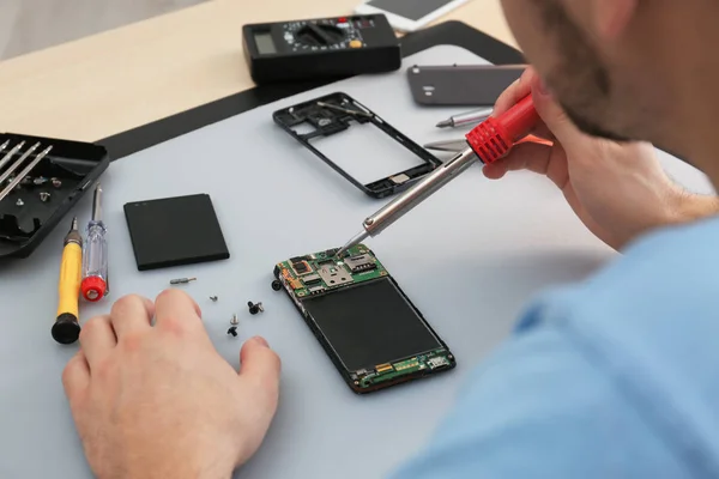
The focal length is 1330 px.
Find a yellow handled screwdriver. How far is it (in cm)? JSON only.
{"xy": [70, 287], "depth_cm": 83.1}
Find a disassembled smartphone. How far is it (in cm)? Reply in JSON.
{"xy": [362, 319], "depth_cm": 81.7}
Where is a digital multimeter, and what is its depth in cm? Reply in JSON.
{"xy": [320, 48], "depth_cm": 107.3}
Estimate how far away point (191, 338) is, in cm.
78.6
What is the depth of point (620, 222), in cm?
86.1
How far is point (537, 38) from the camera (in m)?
0.654
